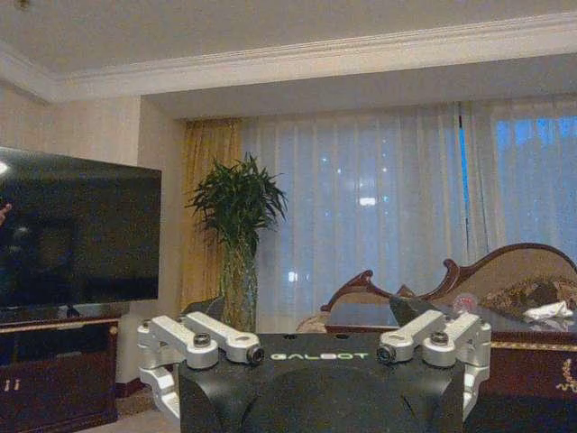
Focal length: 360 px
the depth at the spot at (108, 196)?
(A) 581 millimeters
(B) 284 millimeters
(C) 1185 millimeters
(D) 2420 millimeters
D
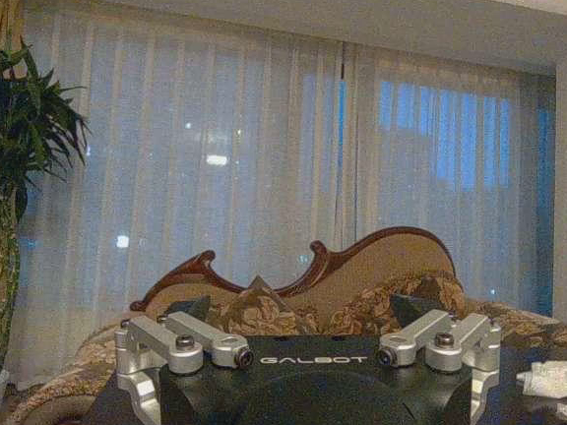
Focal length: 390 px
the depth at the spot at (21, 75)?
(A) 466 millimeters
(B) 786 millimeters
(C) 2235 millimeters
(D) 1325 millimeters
C
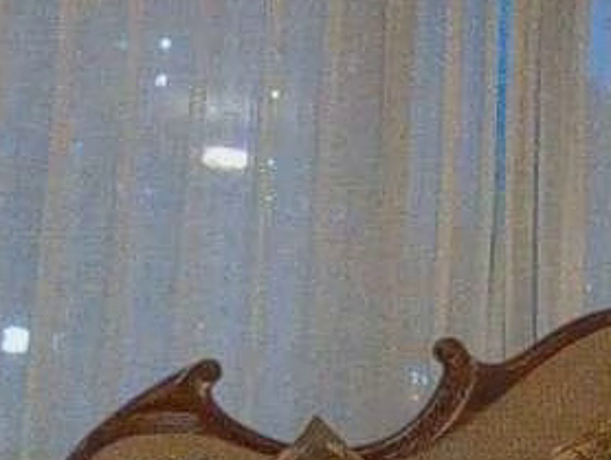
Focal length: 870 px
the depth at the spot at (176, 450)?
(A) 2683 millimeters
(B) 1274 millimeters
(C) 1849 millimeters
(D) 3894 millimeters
C
